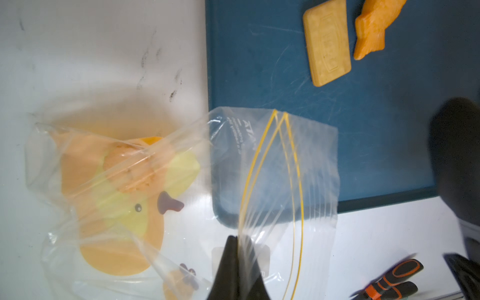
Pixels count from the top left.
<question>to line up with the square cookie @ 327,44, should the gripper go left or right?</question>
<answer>right</answer>
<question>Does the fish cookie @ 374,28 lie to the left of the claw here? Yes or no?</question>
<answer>no</answer>
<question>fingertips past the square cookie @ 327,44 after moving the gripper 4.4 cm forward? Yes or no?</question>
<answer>no</answer>
